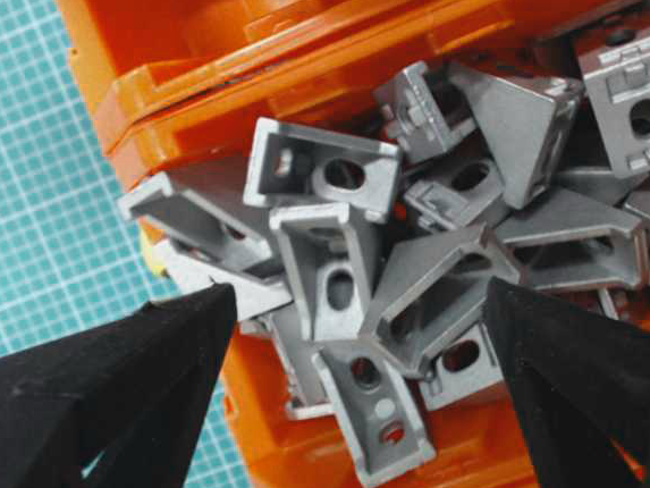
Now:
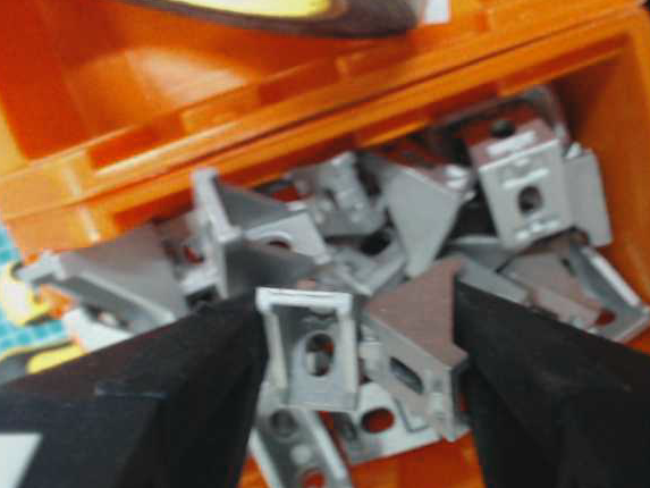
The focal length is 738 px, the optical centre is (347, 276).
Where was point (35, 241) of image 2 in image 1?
[124, 167]
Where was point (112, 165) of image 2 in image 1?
[172, 78]
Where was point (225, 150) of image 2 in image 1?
[283, 59]
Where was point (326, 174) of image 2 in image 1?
[401, 87]
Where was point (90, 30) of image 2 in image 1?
out of view
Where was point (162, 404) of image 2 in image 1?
on the gripper
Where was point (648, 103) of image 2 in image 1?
out of view
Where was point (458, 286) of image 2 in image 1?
moved
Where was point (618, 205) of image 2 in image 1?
out of view
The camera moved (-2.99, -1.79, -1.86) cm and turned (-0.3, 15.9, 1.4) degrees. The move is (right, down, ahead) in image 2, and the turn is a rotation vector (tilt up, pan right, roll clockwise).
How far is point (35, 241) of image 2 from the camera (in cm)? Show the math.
In image 1: (124, 167)
Lens distortion: small
With the camera's turn undone = (124, 167) rotated by (0.3, -15.9, -1.4) degrees = (-131, 157)
Parallax in x = -131 - 35 = -166 px
Pixels from centre = -131 - 347 = -478 px
Depth = (focal length × move right - pixels from centre × move ahead) / parallax = (738 × (-2.99) - (-478) × (-1.86)) / (-166) = (-2206.62 - 889.08) / (-166) = -3095.7 / (-166) = 18.6 cm
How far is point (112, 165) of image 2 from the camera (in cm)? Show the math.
In image 1: (172, 78)
Lens distortion: small
With the camera's turn undone = (172, 78) rotated by (0.3, -15.9, -1.4) degrees = (-72, 58)
Parallax in x = -72 - 112 = -184 px
Pixels from centre = -72 - 347 = -419 px
Depth = (focal length × move right - pixels from centre × move ahead) / parallax = (738 × (-2.99) - (-419) × (-1.86)) / (-184) = (-2206.62 - 779.34) / (-184) = -2985.96 / (-184) = 16.2 cm
